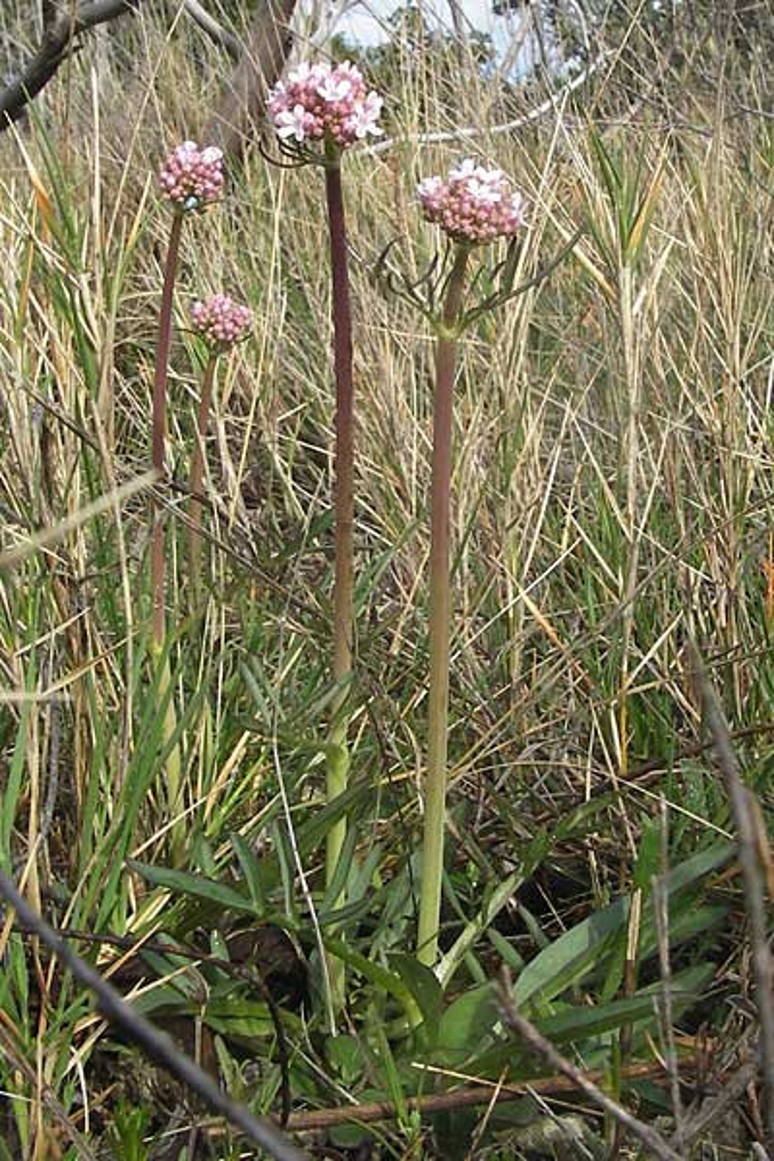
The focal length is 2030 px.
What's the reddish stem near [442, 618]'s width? roughly 5 millimeters
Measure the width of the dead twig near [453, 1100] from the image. roughly 5 millimeters
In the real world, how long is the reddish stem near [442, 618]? roughly 215 millimeters
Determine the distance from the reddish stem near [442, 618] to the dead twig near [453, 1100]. roughly 141 millimeters
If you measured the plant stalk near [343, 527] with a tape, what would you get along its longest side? roughly 265 millimeters
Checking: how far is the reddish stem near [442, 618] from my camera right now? roughly 604 millimeters
